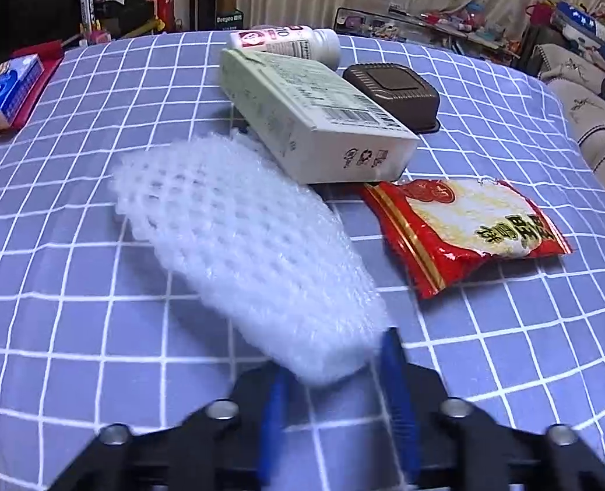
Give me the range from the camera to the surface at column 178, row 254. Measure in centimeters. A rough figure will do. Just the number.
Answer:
12
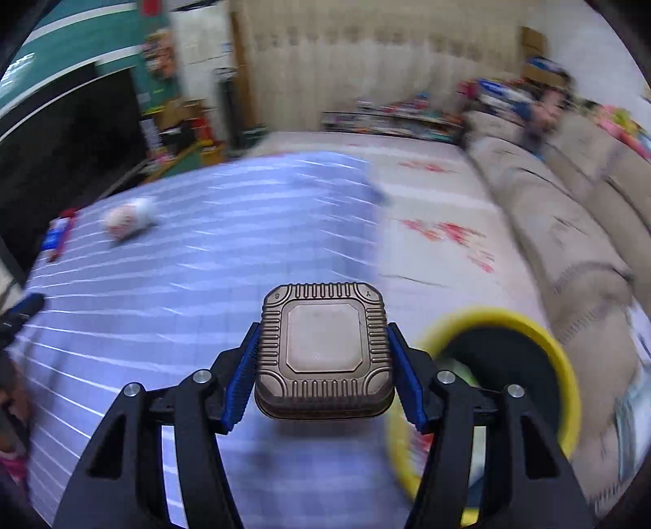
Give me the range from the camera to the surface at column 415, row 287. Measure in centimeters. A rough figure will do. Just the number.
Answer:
83
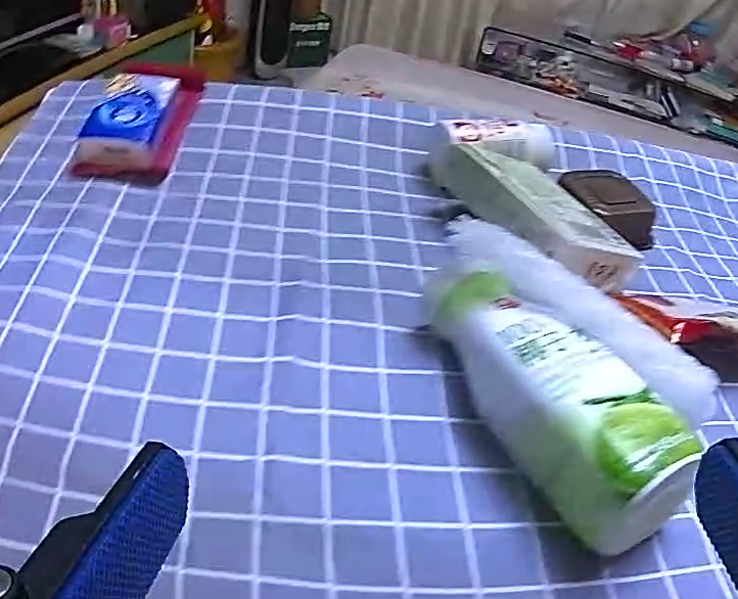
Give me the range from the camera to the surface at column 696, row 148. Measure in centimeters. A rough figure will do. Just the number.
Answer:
210
